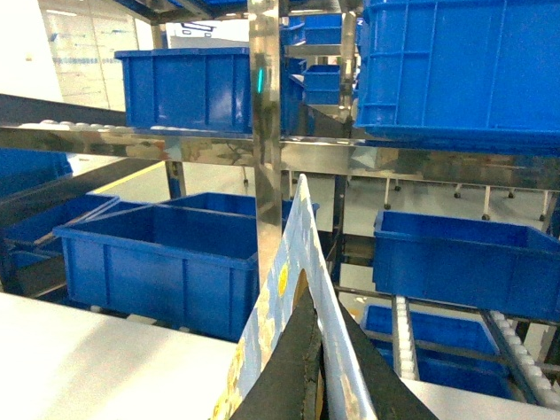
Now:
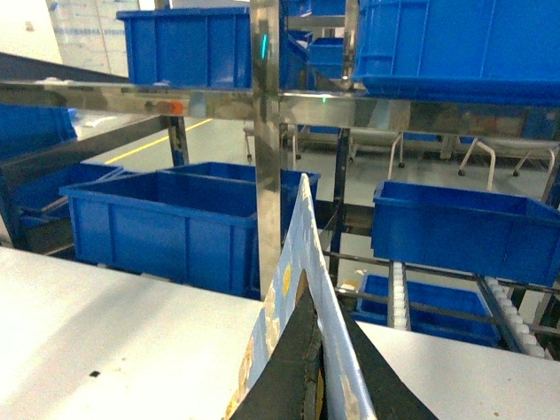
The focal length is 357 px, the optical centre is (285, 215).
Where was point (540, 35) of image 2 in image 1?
[545, 86]
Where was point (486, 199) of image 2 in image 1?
[487, 229]
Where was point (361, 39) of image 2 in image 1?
[363, 87]
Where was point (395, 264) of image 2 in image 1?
[398, 299]
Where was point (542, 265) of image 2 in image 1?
[548, 298]
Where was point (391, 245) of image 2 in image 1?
[393, 279]
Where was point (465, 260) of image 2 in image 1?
[469, 293]
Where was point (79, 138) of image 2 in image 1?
[74, 173]
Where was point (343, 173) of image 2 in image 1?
[342, 201]
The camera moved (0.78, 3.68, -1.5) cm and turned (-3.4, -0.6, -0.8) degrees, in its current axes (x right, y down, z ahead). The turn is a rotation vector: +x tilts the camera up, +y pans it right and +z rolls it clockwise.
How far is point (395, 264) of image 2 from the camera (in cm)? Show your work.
In image 1: (398, 299)
Lens distortion: small
With the camera's turn undone = (398, 299) rotated by (3.4, 0.6, 0.8) degrees = (400, 279)
Disparity in y = 279 − 264 = 15 px
Pixels from centre = 279 − 215 = 64 px
Depth = (focal length × move down − pixels from centre × move ahead) ÷ disparity = (357 × 3.68 − 64 × (-1.5)) ÷ 15 = (1313.76 − (-96)) ÷ 15 = 1409.76 ÷ 15 = 94.0 cm
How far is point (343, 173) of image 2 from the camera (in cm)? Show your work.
In image 1: (342, 201)
Lens distortion: small
With the camera's turn undone = (342, 201) rotated by (3.4, 0.6, 0.8) degrees = (346, 180)
Disparity in y = 180 − 173 = 7 px, too small to triangulate
Depth by eye ≈ 120.7 cm
